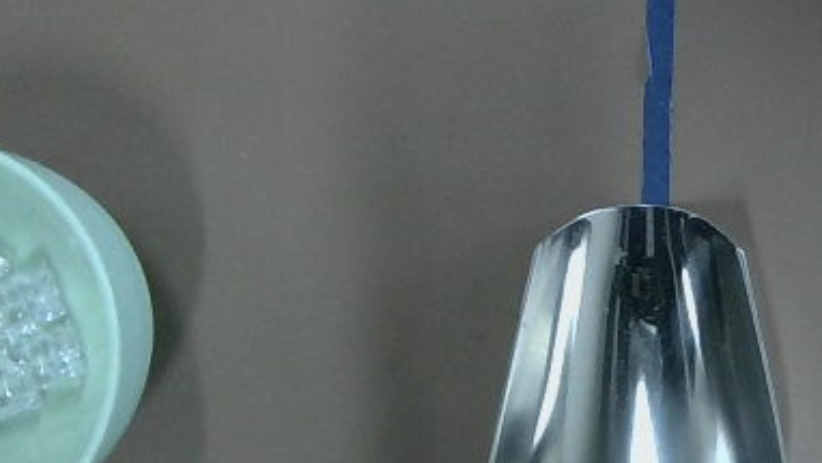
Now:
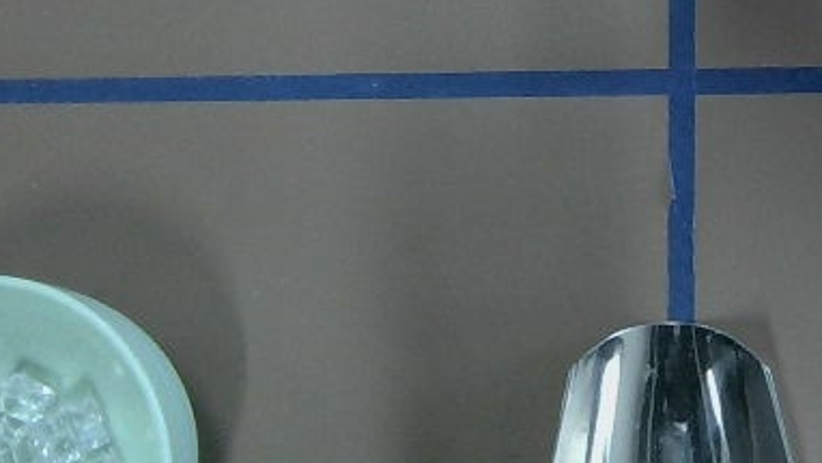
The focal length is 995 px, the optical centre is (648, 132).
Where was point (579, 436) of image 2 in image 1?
[544, 318]
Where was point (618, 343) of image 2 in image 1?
[586, 225]
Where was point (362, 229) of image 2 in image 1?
[324, 102]
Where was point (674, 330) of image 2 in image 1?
[647, 212]
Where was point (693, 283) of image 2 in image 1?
[669, 163]
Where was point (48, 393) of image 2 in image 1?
[1, 263]
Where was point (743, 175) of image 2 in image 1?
[724, 53]
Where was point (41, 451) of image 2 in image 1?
out of view
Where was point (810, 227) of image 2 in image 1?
[793, 108]
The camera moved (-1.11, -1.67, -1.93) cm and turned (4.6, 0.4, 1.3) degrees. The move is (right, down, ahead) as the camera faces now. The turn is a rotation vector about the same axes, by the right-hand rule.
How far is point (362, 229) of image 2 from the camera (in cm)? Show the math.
In image 1: (324, 102)
Lens distortion: small
Corrected for the turn = (324, 102) rotated by (-4.6, -0.4, -1.3) degrees = (316, 189)
Shift in x = 316 - 362 = -46 px
Pixels from centre = 316 - 648 = -332 px
Depth = (focal length × move right - pixels from centre × move ahead) / shift = (995 × (-1.11) - (-332) × (-1.93)) / (-46) = (-1104.45 - 640.76) / (-46) = -1745.21 / (-46) = 37.9 cm
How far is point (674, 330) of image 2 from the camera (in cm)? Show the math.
In image 1: (647, 212)
Lens distortion: small
Corrected for the turn = (647, 212) rotated by (-4.6, -0.4, -1.3) degrees = (643, 293)
Shift in y = 293 - 330 = -37 px
Pixels from centre = 293 - 132 = 161 px
Depth = (focal length × move down - pixels from centre × move ahead) / shift = (995 × (-1.67) - 161 × (-1.93)) / (-37) = (-1661.65 - (-310.73)) / (-37) = -1350.92 / (-37) = 36.5 cm
